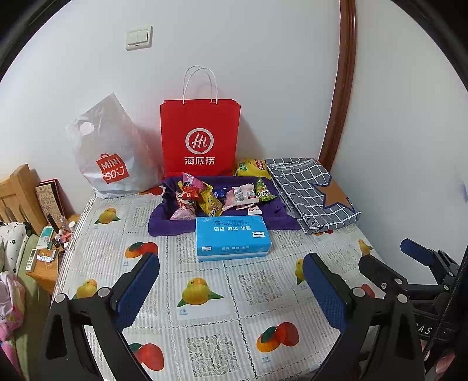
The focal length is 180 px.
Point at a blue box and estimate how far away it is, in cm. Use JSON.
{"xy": [233, 237], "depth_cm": 36.1}
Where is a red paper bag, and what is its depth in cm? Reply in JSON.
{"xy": [199, 130], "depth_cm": 48.6}
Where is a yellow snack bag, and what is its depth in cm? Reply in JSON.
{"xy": [251, 167], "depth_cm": 63.6}
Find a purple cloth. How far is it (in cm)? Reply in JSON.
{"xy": [275, 216], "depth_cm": 49.1}
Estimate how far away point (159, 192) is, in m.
0.550
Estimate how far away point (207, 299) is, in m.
0.306
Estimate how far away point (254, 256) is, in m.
0.391
